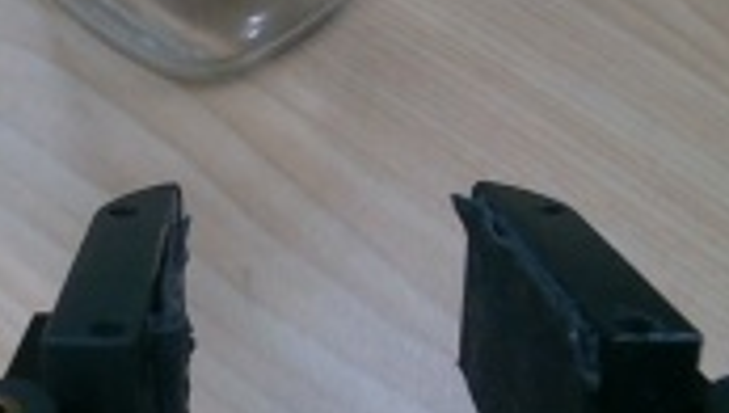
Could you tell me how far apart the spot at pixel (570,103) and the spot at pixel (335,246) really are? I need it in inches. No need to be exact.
3
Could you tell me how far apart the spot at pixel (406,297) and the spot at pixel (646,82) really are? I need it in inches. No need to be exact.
3
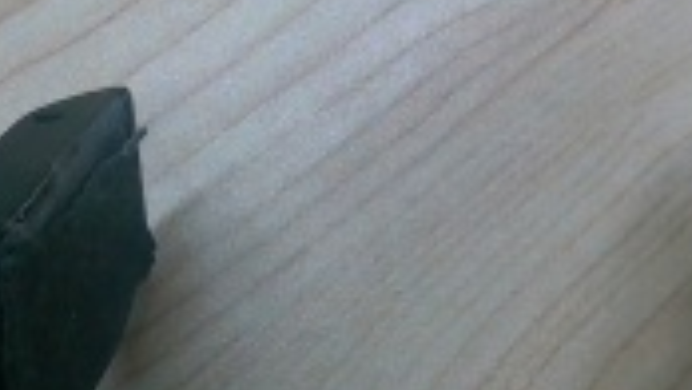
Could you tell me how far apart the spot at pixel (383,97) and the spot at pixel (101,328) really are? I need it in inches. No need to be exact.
2
